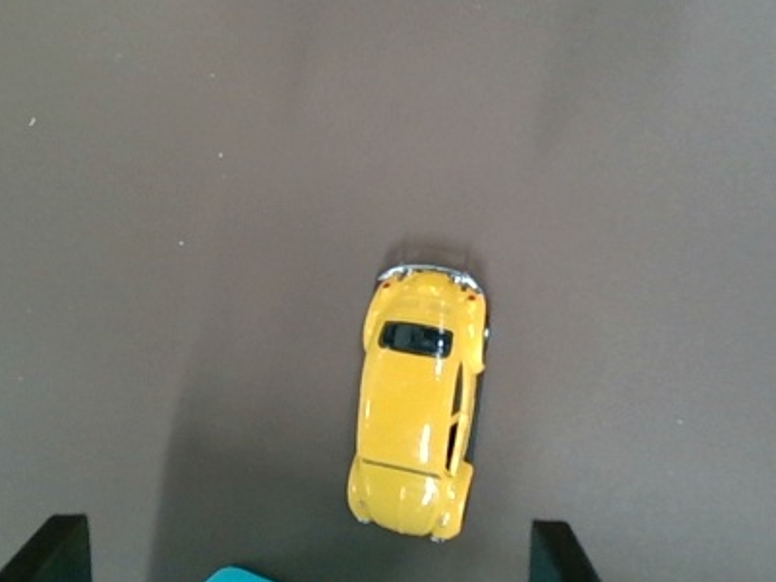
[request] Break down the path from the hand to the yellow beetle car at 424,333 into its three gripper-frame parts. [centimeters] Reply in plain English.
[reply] 3.3 cm right, 2.2 cm up and 10.8 cm forward to get there.
